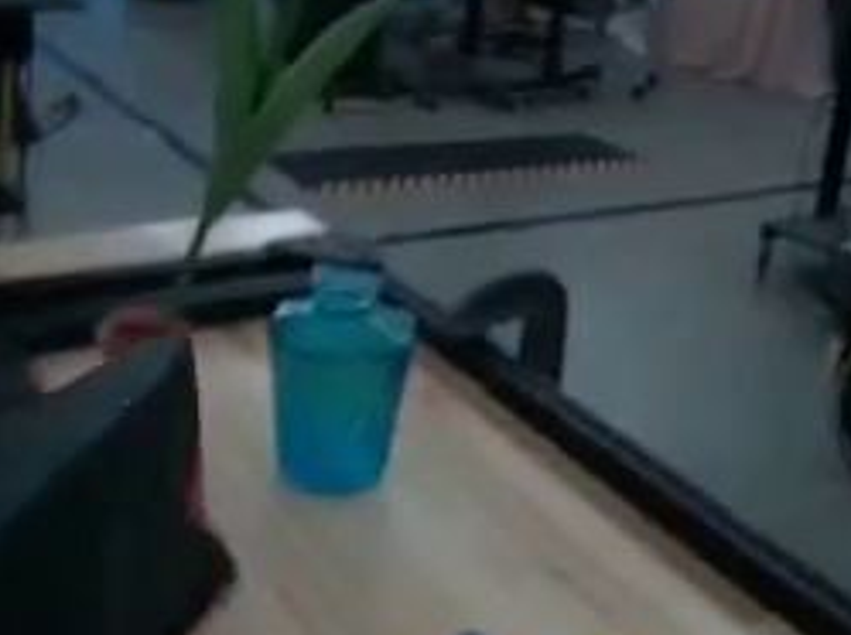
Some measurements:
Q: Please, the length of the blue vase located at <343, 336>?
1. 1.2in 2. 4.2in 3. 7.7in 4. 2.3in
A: 2.
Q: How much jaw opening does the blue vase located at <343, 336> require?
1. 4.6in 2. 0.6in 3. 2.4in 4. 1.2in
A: 3.
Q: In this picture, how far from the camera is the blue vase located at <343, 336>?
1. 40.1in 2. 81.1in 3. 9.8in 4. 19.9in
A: 4.
